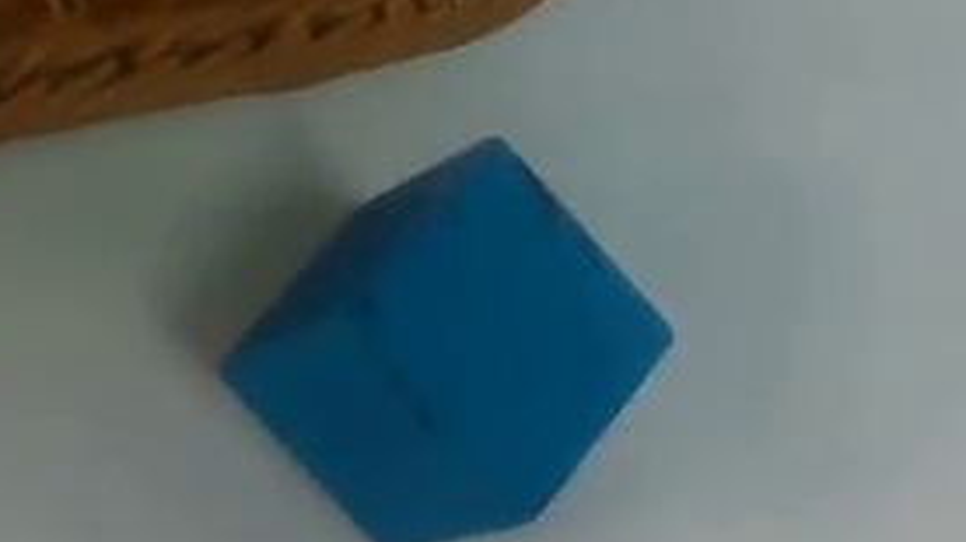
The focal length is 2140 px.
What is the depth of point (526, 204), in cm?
36.9
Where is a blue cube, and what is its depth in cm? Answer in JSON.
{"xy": [453, 347], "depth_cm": 35.7}
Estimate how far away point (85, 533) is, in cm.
37.4
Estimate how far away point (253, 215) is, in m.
0.405
